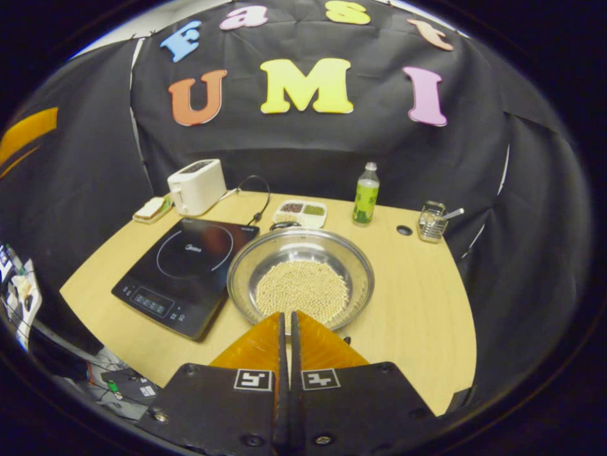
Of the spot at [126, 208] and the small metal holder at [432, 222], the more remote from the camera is the spot at [126, 208].
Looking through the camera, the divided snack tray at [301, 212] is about 25.7 in away.
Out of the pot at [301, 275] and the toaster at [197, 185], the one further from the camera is the toaster.
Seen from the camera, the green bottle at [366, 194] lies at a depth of 21.9 in.
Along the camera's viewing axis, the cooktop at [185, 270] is 14.7 in out.
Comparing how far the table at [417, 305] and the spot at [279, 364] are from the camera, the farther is the table at [417, 305].
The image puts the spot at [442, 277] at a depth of 17.4 in.
